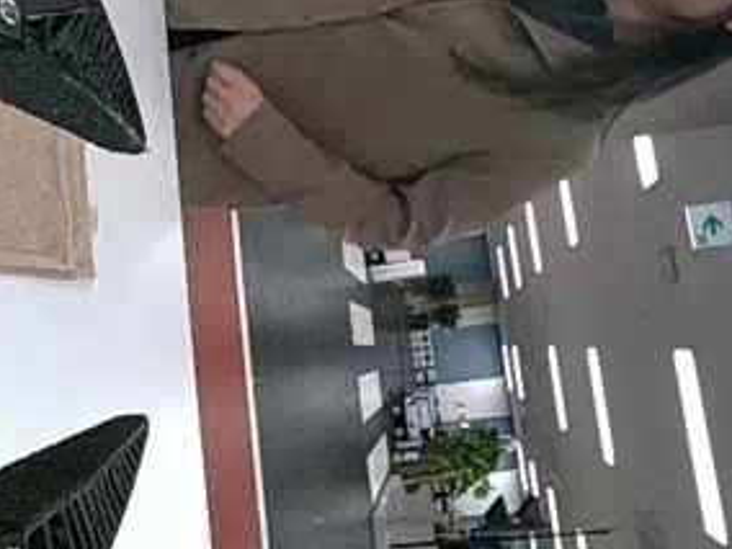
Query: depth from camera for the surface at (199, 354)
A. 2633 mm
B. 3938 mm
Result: A.
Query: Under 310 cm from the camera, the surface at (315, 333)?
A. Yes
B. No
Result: B.
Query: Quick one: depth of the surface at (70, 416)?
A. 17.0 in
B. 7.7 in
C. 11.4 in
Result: A.
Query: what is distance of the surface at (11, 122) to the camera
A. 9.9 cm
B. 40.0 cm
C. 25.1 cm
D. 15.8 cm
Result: B.
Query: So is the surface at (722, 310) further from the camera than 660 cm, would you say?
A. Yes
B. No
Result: B.
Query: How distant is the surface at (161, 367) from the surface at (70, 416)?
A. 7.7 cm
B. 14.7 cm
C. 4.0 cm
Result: B.
